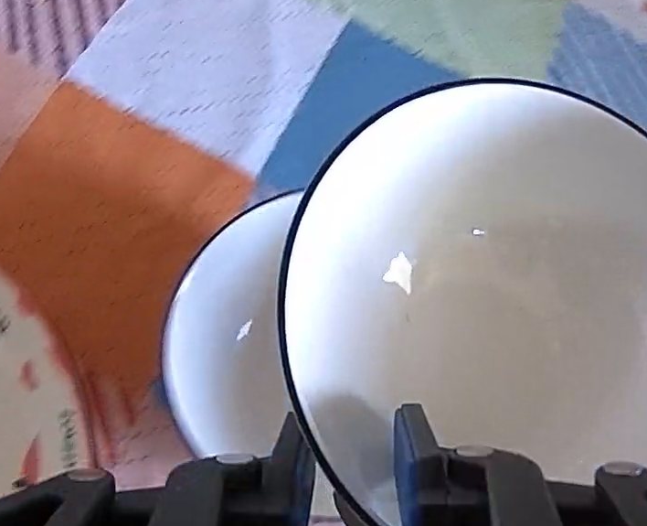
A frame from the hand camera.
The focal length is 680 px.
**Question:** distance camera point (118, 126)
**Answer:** About 13.3 inches

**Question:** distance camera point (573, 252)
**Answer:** About 6.8 inches

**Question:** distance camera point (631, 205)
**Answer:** About 6.5 inches

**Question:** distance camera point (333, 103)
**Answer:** About 14.4 inches

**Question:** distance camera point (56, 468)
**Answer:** About 9.6 inches

